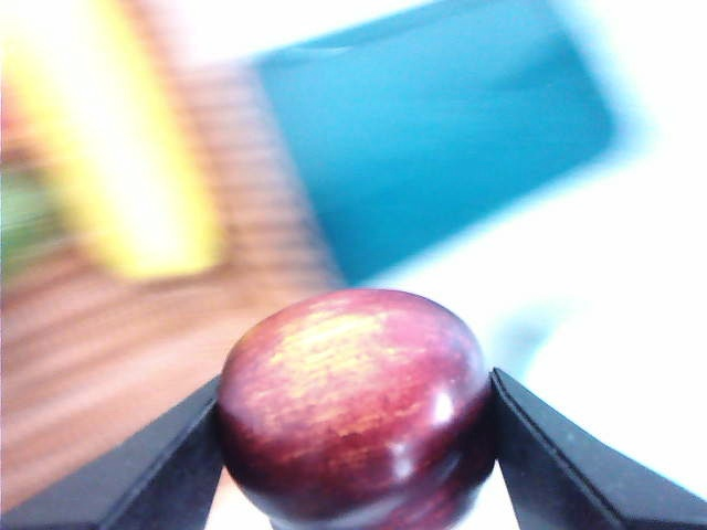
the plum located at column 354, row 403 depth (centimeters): 9.4
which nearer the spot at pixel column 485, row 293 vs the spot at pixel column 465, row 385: spot at pixel column 465, row 385
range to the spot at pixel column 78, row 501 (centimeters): 7.2
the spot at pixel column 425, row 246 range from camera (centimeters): 31.7
